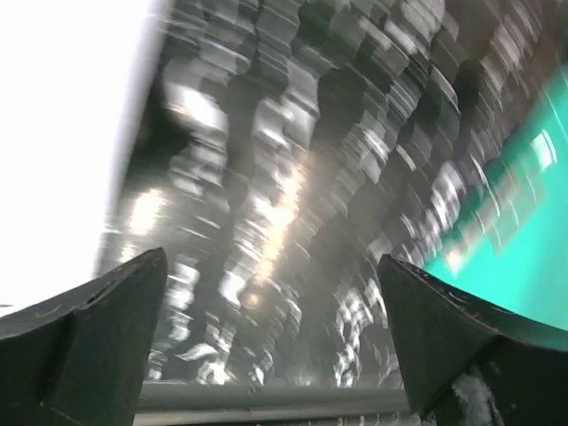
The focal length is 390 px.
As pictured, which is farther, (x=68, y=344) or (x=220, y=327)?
(x=220, y=327)

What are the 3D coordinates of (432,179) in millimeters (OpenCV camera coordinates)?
(116, -26, 306)

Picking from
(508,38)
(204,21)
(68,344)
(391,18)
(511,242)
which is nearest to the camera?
(68,344)

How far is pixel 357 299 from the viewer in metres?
0.313

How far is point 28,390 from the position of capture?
0.066 meters

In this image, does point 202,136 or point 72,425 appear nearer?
point 72,425

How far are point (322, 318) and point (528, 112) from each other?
246mm

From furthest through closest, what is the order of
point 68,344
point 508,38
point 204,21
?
point 508,38 > point 204,21 > point 68,344

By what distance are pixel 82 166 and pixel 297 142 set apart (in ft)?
0.397

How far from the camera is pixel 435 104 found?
281mm

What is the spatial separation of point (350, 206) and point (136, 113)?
0.154 meters

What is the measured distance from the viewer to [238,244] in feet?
0.813

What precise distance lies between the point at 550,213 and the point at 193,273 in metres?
0.363

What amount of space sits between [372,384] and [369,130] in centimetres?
23.7

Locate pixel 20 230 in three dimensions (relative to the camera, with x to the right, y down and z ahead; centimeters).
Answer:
(-13.0, 0.8, 18.9)

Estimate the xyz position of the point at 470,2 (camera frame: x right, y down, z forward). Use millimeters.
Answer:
(127, -144, 264)

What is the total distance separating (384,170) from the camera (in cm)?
28.1

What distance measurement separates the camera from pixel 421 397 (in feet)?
0.355

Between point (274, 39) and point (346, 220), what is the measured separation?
5.12 inches

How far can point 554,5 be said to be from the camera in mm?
301

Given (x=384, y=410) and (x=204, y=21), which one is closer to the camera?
(x=204, y=21)

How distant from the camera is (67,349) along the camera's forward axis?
0.256 feet

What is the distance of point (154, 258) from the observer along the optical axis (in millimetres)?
134
